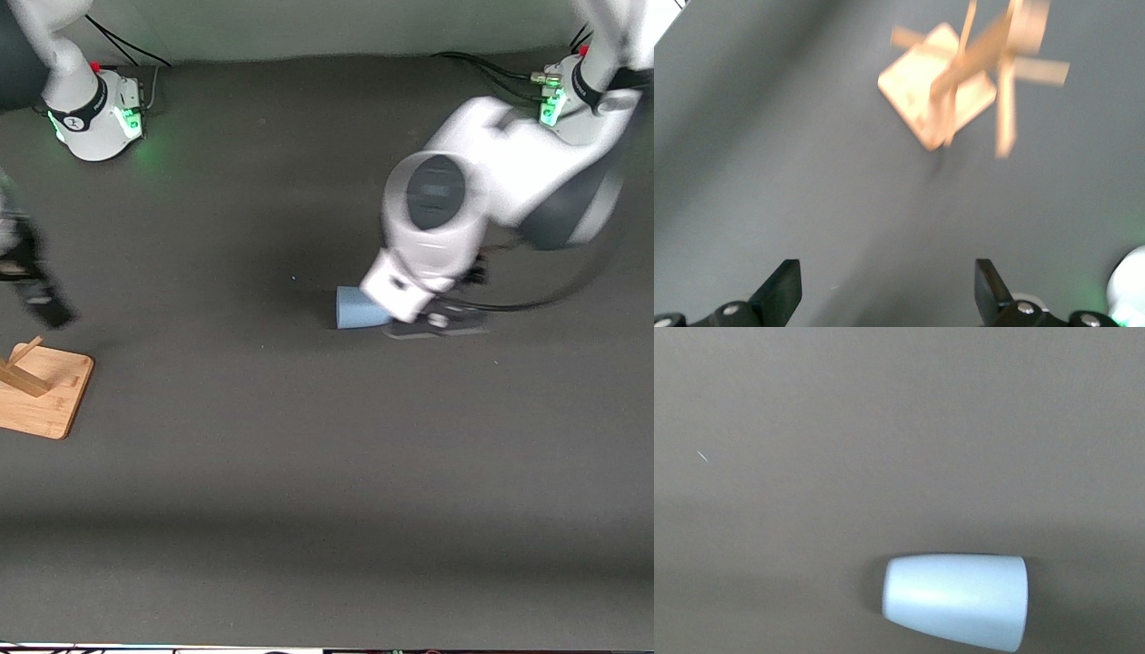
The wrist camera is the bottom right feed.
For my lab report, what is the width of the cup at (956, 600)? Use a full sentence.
Measured across, the cup at (956, 600) comes to 7.3 centimetres.
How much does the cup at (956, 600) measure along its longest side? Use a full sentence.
The overall length of the cup at (956, 600) works out to 11.2 centimetres.
